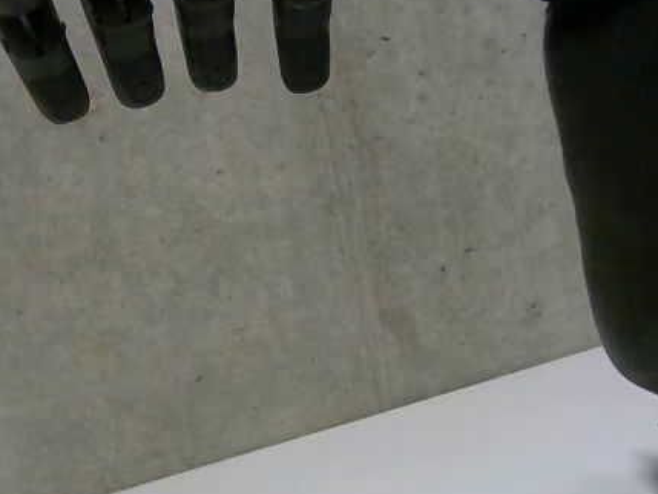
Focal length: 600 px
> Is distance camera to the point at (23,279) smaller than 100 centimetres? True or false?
True.
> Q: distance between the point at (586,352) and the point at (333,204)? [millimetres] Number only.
393
